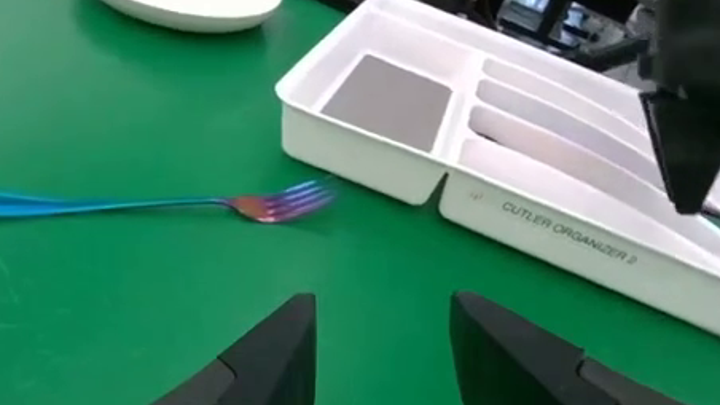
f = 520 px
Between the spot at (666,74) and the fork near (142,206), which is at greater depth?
the fork near (142,206)
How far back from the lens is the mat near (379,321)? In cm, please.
28.3 centimetres
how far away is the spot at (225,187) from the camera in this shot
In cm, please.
32.8 centimetres
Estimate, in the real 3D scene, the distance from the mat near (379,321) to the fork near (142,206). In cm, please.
15.0 centimetres
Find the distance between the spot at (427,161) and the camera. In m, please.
0.339 metres
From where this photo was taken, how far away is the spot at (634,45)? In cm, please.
56.1 centimetres
